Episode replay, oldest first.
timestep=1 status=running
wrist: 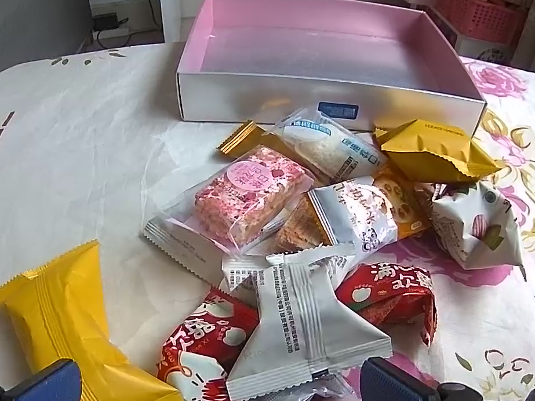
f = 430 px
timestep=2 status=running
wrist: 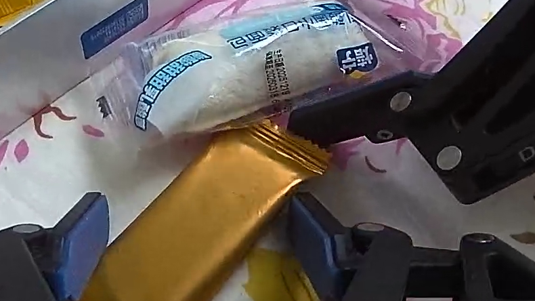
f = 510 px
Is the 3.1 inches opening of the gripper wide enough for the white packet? yes
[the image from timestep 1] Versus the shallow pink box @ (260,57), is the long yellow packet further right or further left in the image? right
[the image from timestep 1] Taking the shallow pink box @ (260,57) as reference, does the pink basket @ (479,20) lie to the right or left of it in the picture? right
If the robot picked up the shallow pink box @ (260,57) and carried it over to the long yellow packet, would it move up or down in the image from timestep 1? down
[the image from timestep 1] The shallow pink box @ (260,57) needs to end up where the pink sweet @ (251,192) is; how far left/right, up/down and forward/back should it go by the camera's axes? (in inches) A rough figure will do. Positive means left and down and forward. [+1, +6, -6]
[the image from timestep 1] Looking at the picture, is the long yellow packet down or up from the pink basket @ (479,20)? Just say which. down
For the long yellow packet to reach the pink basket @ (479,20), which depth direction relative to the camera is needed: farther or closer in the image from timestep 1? farther
